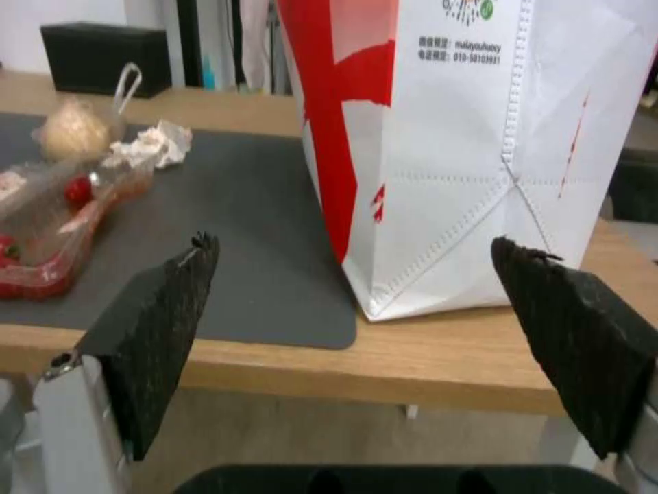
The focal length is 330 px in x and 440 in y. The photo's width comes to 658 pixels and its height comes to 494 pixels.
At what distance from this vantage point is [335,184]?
28.1 cm

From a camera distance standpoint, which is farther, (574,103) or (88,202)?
(88,202)

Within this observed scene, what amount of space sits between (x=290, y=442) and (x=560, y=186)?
3.151 feet

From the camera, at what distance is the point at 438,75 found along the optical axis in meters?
0.230

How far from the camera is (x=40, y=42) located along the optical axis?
0.800m

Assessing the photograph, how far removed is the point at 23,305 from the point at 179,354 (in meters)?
0.279

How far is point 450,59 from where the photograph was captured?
227mm

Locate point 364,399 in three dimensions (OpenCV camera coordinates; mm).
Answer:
(27, 93, 271)

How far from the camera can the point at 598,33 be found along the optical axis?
23.2 centimetres

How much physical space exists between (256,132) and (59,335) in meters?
0.415

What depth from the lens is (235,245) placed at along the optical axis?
360mm

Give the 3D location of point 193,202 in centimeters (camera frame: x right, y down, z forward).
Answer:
(-17.0, -4.2, 41.3)

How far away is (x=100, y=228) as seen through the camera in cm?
35.8

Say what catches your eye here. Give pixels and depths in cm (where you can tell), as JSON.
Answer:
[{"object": "red-and-white takeout bag", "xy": [467, 138], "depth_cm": 24.6}, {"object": "clear two-part tray", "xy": [62, 226]}, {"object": "crumpled white tissue", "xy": [151, 145], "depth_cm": 46.6}, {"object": "small knotted clear bag", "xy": [76, 127]}]

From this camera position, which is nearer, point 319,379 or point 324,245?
point 319,379

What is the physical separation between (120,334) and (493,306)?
0.317 meters

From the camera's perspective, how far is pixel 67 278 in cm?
27.8

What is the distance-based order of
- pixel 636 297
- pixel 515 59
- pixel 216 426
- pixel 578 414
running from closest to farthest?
pixel 578 414, pixel 515 59, pixel 636 297, pixel 216 426
